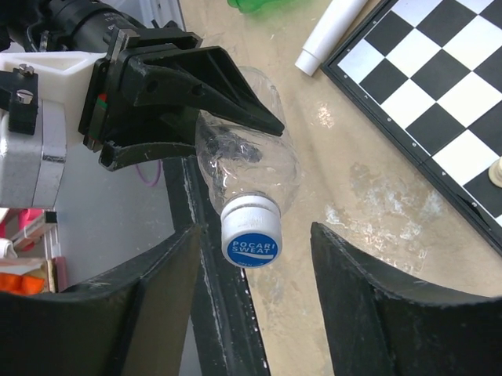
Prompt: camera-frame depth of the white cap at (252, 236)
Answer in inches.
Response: 5.6 inches

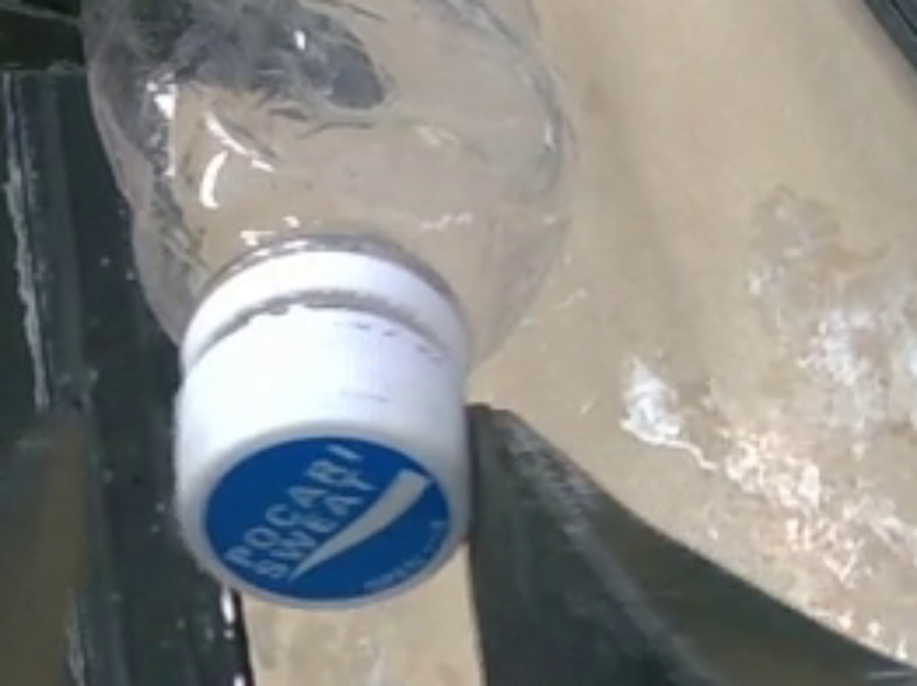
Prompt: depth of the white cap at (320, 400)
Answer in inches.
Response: 5.1 inches

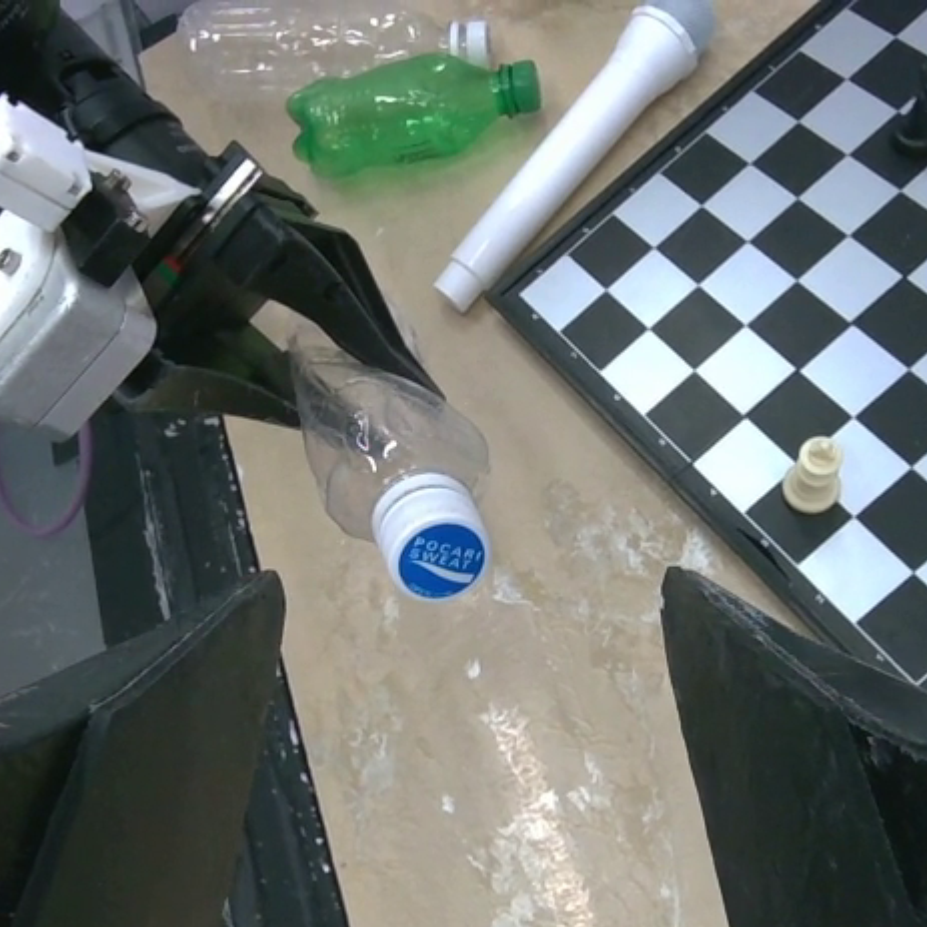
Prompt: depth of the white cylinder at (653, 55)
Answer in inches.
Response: 17.9 inches

